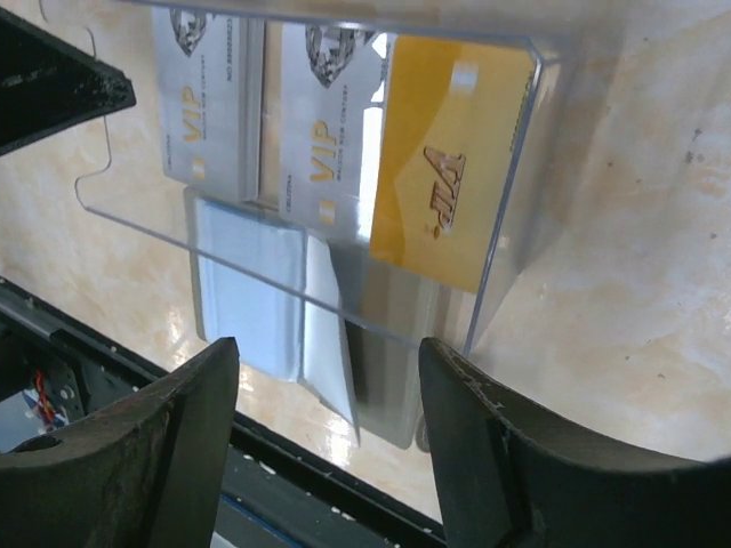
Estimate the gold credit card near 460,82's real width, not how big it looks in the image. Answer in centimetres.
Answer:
Probably around 4.6 centimetres.
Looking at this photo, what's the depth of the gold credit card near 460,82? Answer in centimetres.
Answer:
Estimated at 16.2 centimetres.
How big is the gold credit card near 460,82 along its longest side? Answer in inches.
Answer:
Probably 3.3 inches.
